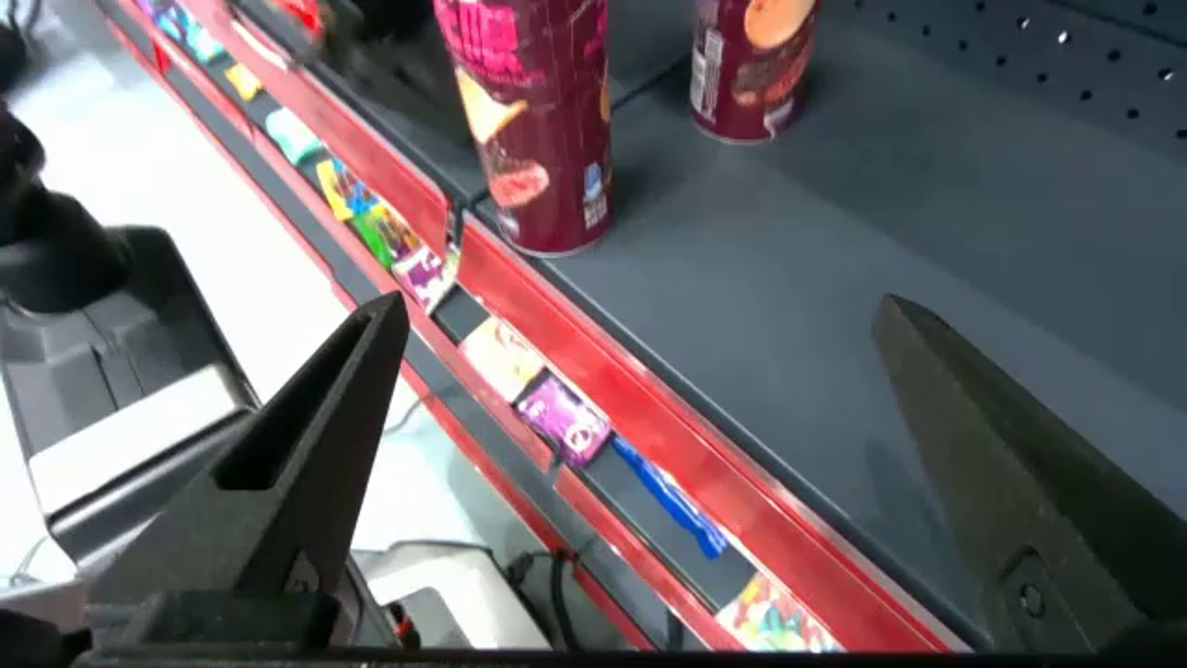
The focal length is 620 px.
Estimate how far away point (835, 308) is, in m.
0.292
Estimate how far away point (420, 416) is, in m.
1.240
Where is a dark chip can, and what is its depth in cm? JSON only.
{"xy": [752, 39], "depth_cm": 29.7}
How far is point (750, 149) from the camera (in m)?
0.353
